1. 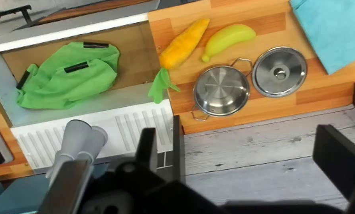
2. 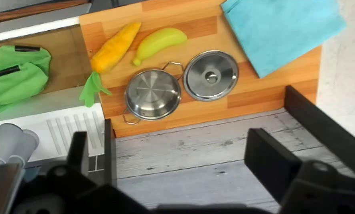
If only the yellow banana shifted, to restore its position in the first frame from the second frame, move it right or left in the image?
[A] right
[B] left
A
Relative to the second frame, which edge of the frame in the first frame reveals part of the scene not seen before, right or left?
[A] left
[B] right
A
